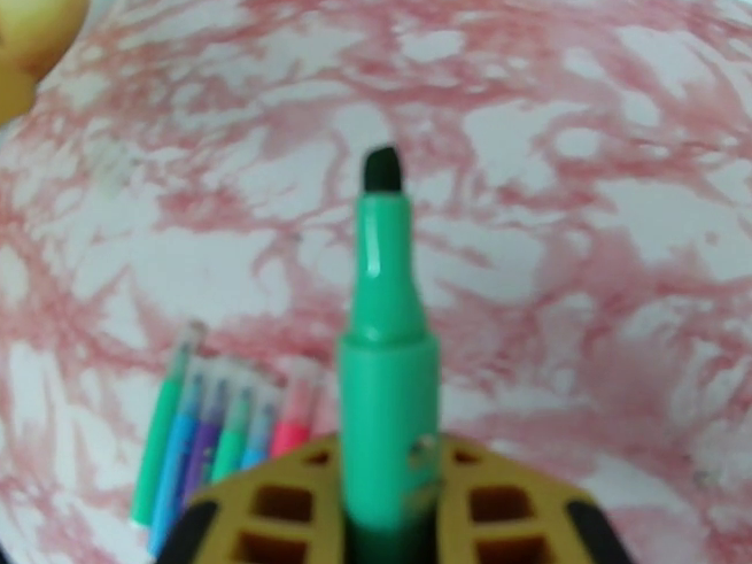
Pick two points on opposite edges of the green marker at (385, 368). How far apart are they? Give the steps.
Actual size ≈ 1.3 cm
Edges: (339, 368), (439, 368)
Size in pixels = 439 − 339 = 100 px
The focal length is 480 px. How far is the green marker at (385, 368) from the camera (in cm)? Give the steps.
Depth = focal length × actual size ÷ size in pixels = 480 × 1.3 ÷ 100 = 6.2 cm
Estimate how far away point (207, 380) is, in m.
0.239
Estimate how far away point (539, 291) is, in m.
0.240
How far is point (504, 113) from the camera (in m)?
0.298
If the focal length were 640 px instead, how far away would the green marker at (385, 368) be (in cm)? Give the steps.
Depth = focal length × actual size ÷ size in pixels = 640 × 1.3 ÷ 100 = 8.3 cm
